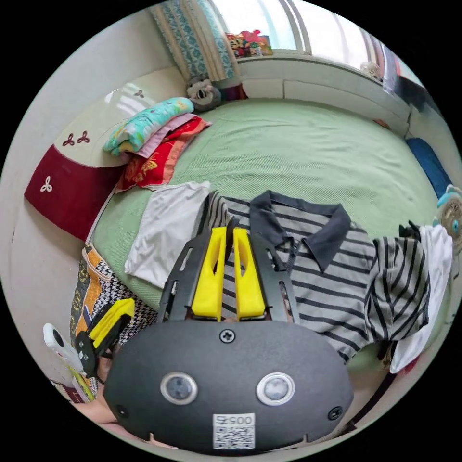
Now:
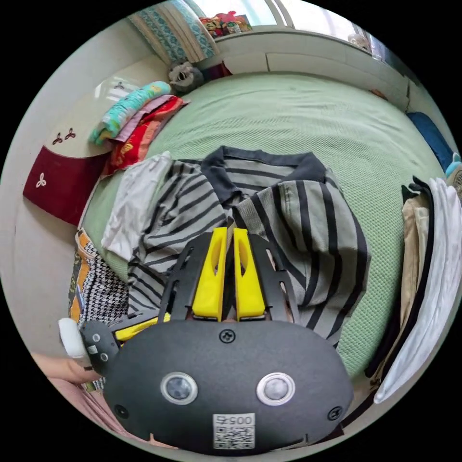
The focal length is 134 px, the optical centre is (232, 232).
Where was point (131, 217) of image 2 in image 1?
[171, 247]
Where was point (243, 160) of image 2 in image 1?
[289, 207]
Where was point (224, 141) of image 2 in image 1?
[265, 182]
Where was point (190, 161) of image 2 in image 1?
[238, 200]
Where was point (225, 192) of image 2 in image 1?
[277, 236]
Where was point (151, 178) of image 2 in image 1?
[191, 208]
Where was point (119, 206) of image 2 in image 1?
[149, 230]
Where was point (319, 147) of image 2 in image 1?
[344, 198]
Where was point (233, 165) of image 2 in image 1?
[280, 211]
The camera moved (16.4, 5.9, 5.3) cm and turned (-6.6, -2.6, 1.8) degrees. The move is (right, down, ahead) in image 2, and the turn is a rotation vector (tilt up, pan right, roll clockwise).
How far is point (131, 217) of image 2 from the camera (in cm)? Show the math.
Match in image 1: (171, 247)
Lens distortion: too large to triangulate
Depth by eye ≈ 39.2 cm
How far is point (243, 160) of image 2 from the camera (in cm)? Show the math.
Match in image 1: (289, 207)
Lens distortion: too large to triangulate
Depth by eye ≈ 32.3 cm
